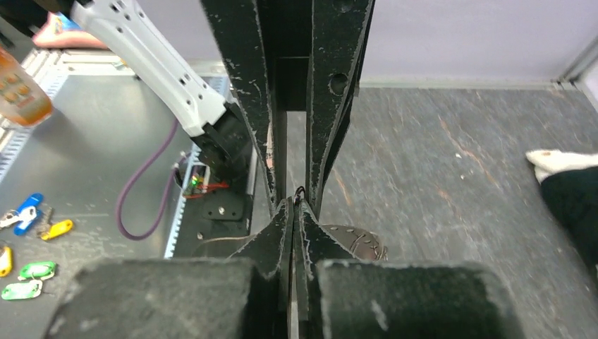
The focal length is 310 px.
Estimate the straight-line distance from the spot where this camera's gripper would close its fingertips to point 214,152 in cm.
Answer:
31.2

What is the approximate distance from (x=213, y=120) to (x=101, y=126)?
0.347 m

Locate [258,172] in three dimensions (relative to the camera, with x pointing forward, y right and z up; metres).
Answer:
(0.566, -0.072, -0.004)

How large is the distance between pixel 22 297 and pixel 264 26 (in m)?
0.557

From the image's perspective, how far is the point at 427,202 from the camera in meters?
0.528

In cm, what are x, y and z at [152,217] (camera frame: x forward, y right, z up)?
(51.4, -24.5, -8.0)

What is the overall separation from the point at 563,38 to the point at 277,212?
0.844 meters

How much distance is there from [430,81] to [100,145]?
710 mm

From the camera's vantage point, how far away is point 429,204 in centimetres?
52.6

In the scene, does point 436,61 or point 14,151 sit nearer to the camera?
point 14,151

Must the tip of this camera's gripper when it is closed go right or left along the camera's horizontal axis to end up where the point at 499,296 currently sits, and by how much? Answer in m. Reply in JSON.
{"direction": "right", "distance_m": 0.022}

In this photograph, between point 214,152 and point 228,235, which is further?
point 228,235

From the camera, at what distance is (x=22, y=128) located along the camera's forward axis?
617 mm

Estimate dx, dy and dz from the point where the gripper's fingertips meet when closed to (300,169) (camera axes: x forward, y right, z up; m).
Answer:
(0.414, 0.006, 0.018)

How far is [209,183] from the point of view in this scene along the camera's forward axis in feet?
1.760

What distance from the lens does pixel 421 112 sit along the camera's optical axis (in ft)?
2.090

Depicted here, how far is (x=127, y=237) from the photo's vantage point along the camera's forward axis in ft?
1.616

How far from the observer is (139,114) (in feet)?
2.090

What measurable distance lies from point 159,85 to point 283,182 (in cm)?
31.2

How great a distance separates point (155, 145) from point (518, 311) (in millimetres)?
667

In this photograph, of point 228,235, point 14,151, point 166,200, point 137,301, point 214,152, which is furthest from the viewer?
point 14,151

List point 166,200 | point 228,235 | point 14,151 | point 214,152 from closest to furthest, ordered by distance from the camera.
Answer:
point 214,152 → point 228,235 → point 166,200 → point 14,151

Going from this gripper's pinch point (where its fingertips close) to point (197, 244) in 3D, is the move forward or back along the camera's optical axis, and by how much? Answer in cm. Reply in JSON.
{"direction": "forward", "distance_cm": 33.5}

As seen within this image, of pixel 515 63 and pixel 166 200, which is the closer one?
pixel 166 200

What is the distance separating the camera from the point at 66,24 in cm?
75.2

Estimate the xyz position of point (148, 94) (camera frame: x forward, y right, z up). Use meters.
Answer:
(0.666, -0.327, 0.166)

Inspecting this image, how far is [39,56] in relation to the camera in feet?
2.412
